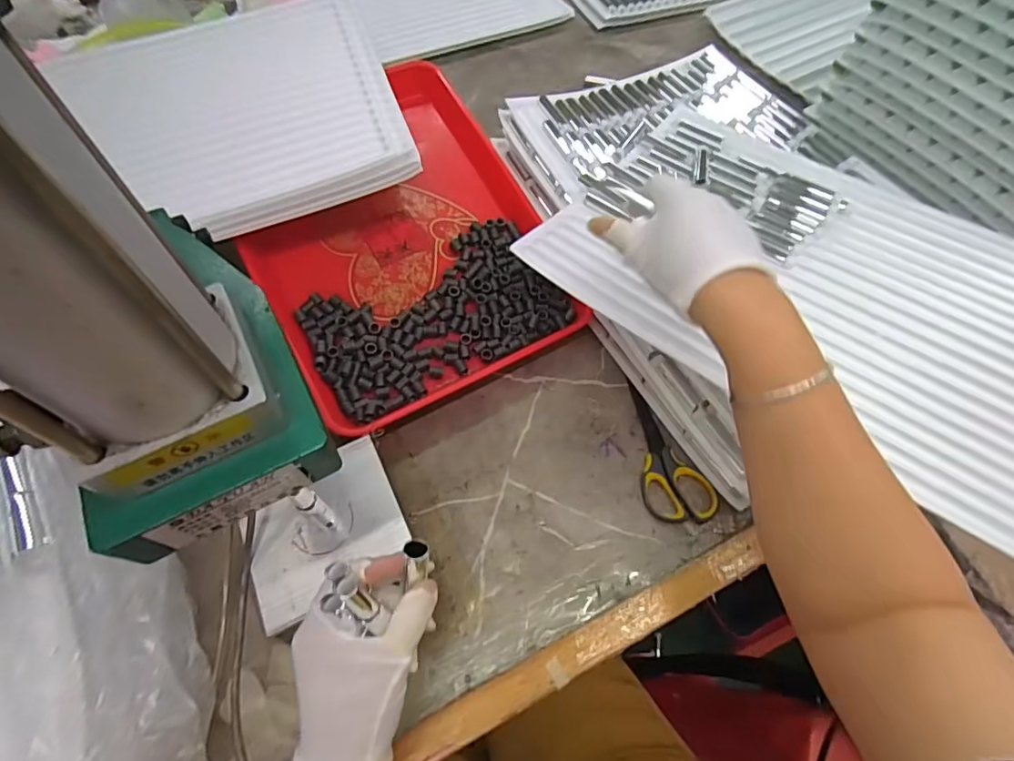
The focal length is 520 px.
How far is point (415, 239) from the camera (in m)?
0.551
